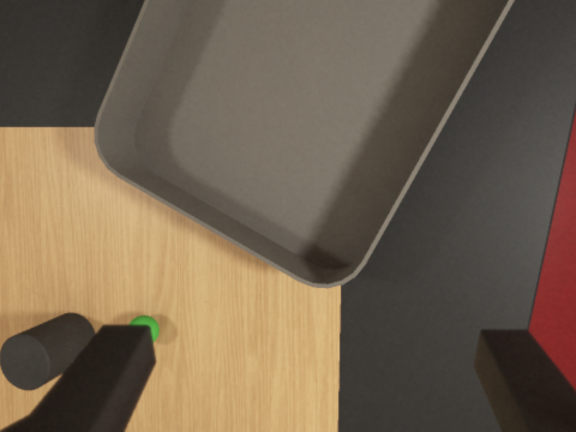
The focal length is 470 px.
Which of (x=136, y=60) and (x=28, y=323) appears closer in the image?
(x=136, y=60)

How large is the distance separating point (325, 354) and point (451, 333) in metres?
0.10

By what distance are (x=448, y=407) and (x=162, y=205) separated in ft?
0.89

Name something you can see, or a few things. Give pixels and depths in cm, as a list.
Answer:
- cylinder (45,351): 35.5 cm
- tray (289,117): 34.7 cm

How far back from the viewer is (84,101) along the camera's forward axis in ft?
1.28

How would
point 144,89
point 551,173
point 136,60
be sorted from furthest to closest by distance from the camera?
point 144,89 → point 136,60 → point 551,173

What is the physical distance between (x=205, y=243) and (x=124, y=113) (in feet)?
0.38

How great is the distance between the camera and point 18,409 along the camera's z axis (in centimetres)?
43.6

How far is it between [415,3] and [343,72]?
67 mm

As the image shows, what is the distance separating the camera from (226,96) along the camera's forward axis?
35.7cm

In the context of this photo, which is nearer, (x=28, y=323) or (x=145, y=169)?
(x=145, y=169)

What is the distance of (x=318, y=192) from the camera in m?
0.35

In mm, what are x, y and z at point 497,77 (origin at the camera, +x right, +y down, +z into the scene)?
(143, -95, 313)

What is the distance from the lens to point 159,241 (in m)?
0.39

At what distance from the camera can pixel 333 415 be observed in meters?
0.36

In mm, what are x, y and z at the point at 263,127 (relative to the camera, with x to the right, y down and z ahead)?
(-18, -66, 352)

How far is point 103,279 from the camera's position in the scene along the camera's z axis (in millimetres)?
401

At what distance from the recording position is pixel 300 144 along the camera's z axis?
34.7cm
